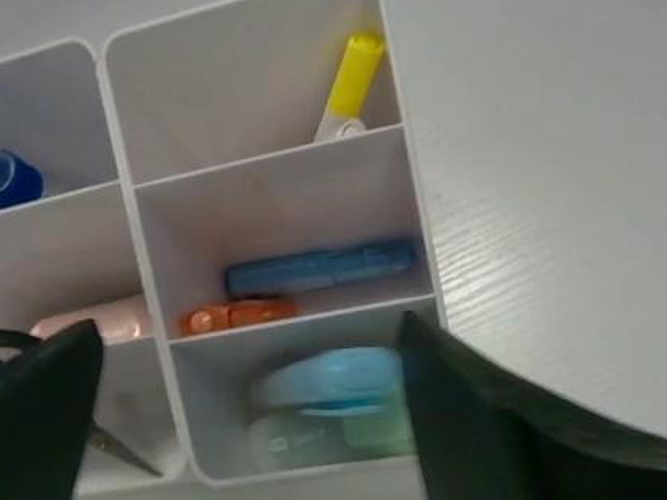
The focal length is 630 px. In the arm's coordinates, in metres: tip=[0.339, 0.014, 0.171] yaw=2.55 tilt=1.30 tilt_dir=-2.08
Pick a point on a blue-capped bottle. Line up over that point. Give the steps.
Blue-capped bottle: at (0, 177)
Where the gripper would land: (309, 386)
Error right in the picture ≈ -0.107 m
Error up in the picture ≈ 0.077 m
Picture right, in the arm's axes = (cos(yaw), sin(yaw)) = (cos(2.55), sin(2.55)) = (-0.830, 0.558)
Picture up, in the arm's axes = (-sin(yaw), cos(yaw)) = (-0.558, -0.830)
Move = error right * picture right + error up * picture up = -0.107 * (-0.830, 0.558) + 0.077 * (-0.558, -0.830) = (0.046, -0.124) m
Target = tip + move = (0.339, 0.014) + (0.046, -0.124) = (0.385, -0.110) m
Distance to move = sqrt(0.046^2 + (-0.124)^2) = 0.132 m
Lined up already (within 0.02 m)? 0.132 >= 0.02, so no
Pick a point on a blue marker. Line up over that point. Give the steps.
Blue marker: at (319, 270)
Where the gripper would land: (309, 386)
Error right in the picture ≈ -0.007 m
Error up in the picture ≈ 0.065 m
Picture right, in the arm's axes = (cos(yaw), sin(yaw)) = (cos(2.55), sin(2.55)) = (-0.830, 0.558)
Picture up, in the arm's axes = (-sin(yaw), cos(yaw)) = (-0.558, -0.830)
Move = error right * picture right + error up * picture up = -0.007 * (-0.830, 0.558) + 0.065 * (-0.558, -0.830) = (-0.030, -0.058) m
Target = tip + move = (0.339, 0.014) + (-0.030, -0.058) = (0.309, -0.044) m
Distance to move = sqrt((-0.030)^2 + (-0.058)^2) = 0.065 m
Lined up already (within 0.02 m)? 0.065 >= 0.02, so no
